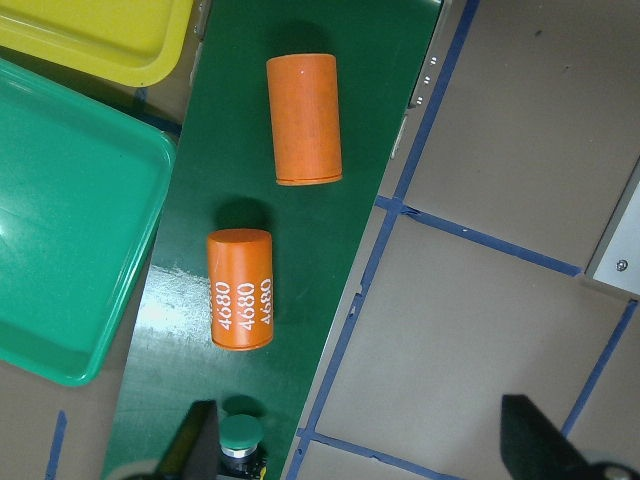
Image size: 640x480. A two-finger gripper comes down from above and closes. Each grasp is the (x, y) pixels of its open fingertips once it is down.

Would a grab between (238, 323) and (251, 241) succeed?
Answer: No

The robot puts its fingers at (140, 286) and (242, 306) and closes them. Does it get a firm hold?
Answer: No

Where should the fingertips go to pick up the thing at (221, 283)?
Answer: [[201, 283], [288, 283]]

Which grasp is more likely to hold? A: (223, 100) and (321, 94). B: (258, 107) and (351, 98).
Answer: B

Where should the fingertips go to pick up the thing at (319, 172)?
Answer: [[257, 127], [354, 119]]

